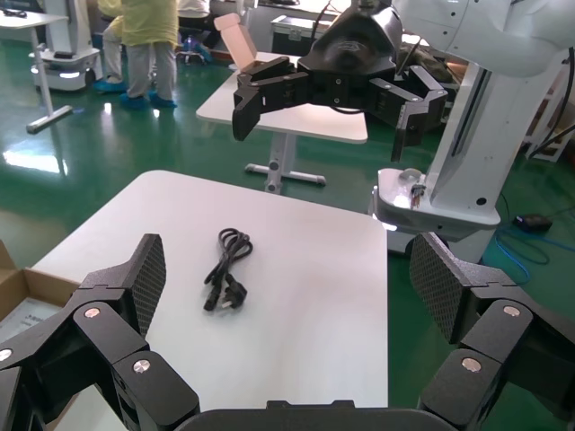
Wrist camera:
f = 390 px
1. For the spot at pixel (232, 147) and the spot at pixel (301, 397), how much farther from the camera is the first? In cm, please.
252 cm
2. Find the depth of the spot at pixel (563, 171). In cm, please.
355 cm
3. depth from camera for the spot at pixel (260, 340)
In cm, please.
58 cm
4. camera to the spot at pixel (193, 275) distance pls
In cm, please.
68 cm
